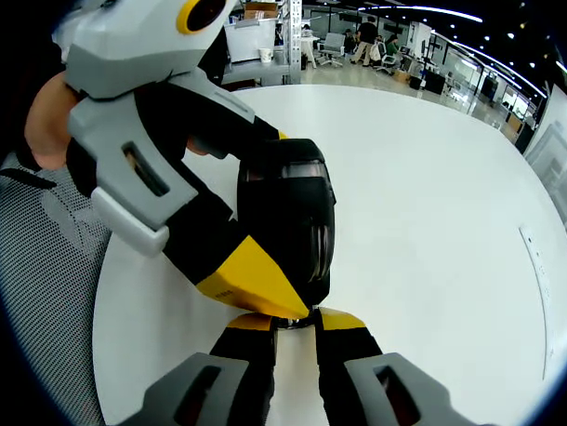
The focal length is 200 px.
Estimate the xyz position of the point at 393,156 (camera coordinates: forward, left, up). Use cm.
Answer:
(21.8, -14.0, 7.3)

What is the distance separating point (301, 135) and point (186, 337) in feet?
0.836

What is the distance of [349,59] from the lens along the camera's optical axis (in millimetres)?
3541

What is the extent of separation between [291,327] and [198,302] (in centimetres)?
7.1

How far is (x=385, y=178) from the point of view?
195 mm

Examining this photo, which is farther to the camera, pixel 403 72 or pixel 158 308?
pixel 403 72

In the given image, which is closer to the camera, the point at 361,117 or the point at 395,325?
the point at 395,325

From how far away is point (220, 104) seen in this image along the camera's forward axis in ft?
0.348

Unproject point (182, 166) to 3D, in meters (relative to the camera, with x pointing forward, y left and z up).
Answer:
(0.067, 0.038, 0.018)

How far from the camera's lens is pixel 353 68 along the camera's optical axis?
129.28 inches

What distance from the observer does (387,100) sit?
1.142ft

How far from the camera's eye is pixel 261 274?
7.1 cm

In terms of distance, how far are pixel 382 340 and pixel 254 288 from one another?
0.106 m

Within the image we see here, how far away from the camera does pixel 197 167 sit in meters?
0.220

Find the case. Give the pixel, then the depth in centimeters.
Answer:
(287, 221), 7.9 centimeters

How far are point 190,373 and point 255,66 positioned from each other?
109.4cm

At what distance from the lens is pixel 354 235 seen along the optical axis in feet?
0.508

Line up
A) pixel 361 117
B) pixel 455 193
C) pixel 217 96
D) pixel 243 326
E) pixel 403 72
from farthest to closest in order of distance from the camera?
pixel 403 72 → pixel 361 117 → pixel 455 193 → pixel 217 96 → pixel 243 326
